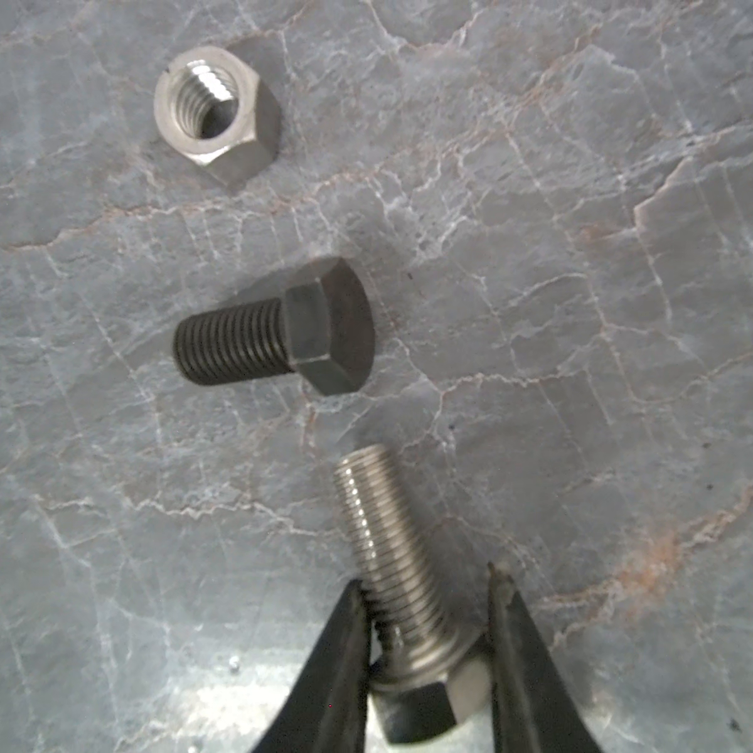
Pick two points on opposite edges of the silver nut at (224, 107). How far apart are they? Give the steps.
Actual size ≈ 2.3 cm
Opposite edges: (187, 158), (252, 69)
Size in the image = √((252 − 187)² + (158 − 69)²) = 110 px
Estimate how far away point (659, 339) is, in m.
0.097
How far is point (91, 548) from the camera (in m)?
0.106
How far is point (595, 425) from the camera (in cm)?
9.8
